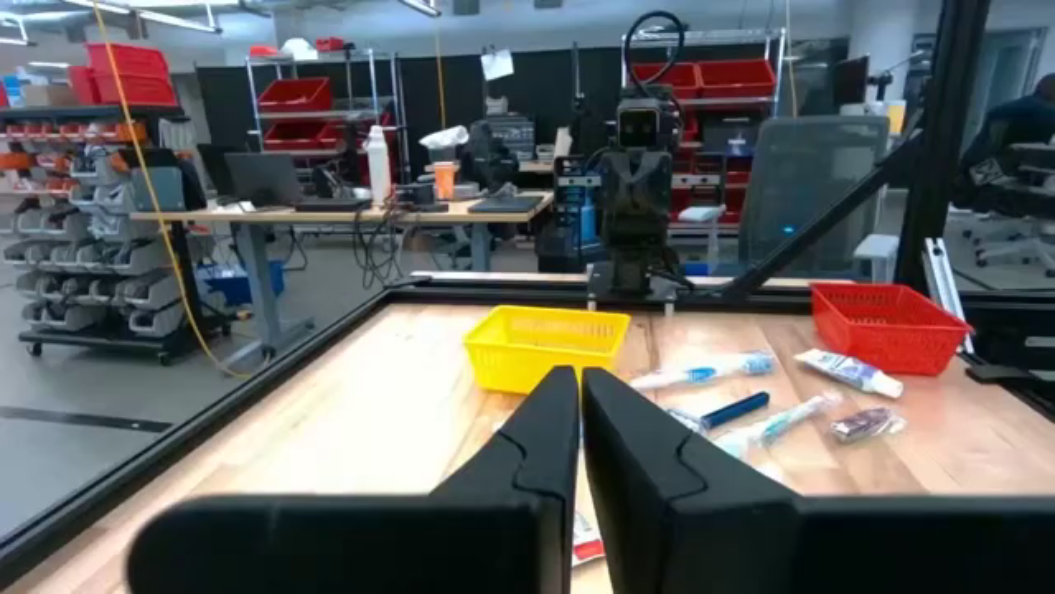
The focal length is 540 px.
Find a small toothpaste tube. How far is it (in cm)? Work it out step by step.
Location: (836, 365)
Edges: (804, 351), (900, 392)
Size in pixels = √((900 - 804)² + (392 - 351)²) = 104 px
Physical size ≈ 9.7 cm
Distance from the camera = focal length · physical size / size in pixels = 540 · 9.7 / 104 = 50.4 cm
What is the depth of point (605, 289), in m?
0.76
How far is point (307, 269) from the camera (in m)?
4.16
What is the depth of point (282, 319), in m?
3.11
